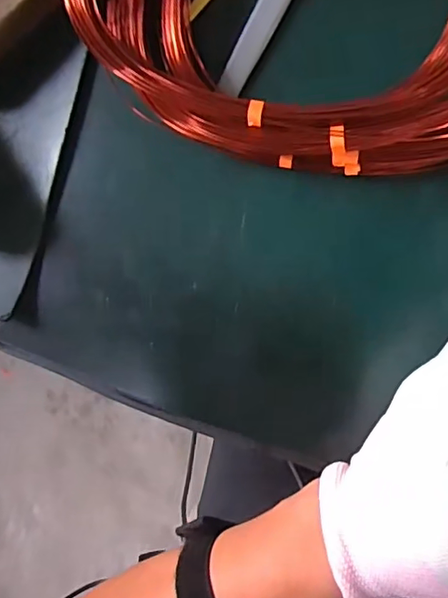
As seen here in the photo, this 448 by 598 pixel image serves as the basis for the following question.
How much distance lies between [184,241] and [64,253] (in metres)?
0.071

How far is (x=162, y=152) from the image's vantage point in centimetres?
28.4

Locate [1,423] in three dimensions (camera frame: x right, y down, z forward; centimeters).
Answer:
(-51.4, 29.5, 125.6)

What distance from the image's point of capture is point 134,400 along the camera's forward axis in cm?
30.4

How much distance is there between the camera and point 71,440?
1.197 meters

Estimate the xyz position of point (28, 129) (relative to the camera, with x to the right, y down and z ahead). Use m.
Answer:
(-0.107, -0.094, 0.302)

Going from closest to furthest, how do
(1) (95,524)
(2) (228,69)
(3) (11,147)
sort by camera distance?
(2) (228,69) → (3) (11,147) → (1) (95,524)

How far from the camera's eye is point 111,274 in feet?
0.969

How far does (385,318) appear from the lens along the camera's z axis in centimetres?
26.8

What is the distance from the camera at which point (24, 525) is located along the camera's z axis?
48.81 inches

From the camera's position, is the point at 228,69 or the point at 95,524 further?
the point at 95,524

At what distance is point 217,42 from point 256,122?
0.184 ft

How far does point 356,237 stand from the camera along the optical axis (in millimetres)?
267

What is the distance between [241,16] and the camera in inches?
10.76

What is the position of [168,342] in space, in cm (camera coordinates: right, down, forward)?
(-2.8, 2.4, 28.7)

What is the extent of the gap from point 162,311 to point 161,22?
0.146m

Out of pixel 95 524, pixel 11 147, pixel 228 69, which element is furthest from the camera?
pixel 95 524

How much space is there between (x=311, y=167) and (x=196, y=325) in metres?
0.103

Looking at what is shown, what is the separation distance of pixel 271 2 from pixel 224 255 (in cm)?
13.2

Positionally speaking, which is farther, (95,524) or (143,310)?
(95,524)

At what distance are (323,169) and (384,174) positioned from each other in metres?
0.030

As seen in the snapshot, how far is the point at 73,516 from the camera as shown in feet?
3.982
